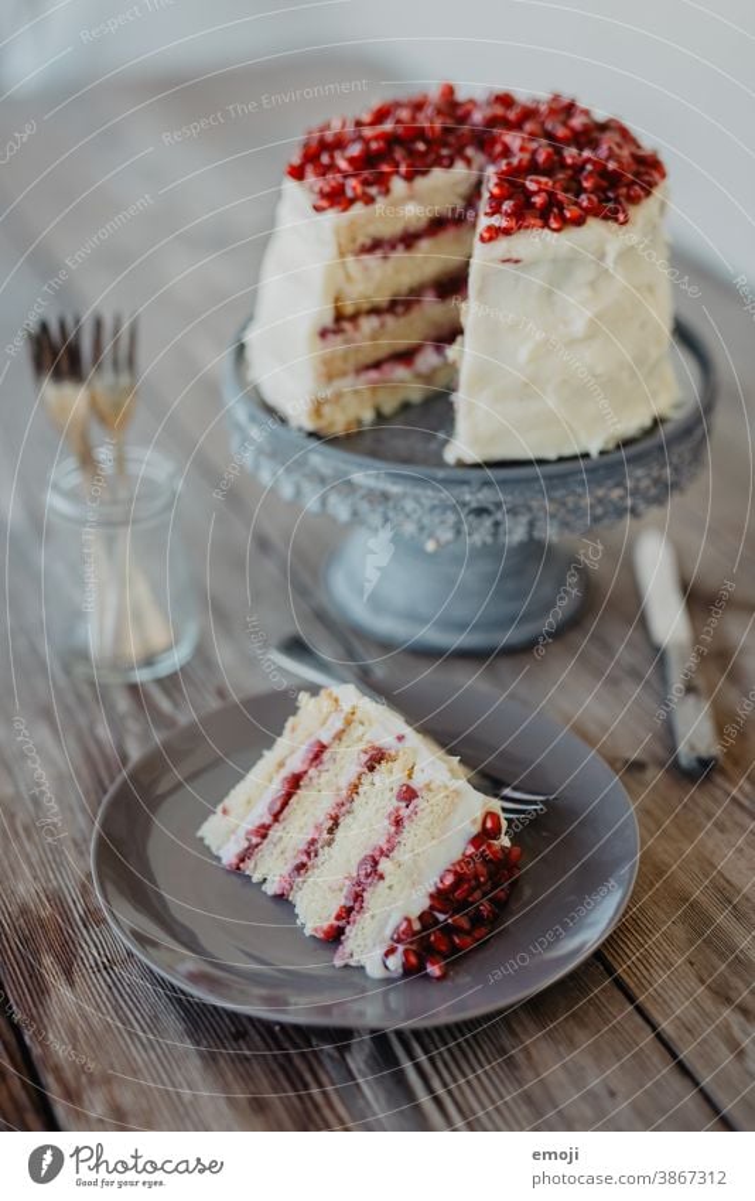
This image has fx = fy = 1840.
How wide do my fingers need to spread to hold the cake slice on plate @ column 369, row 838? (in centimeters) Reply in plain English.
Around 8.4 cm across.

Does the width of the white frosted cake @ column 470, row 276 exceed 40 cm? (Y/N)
N

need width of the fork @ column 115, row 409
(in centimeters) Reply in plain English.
It's about 1.9 cm across.

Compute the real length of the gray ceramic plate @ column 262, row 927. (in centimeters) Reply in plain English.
Roughly 20.3 cm.

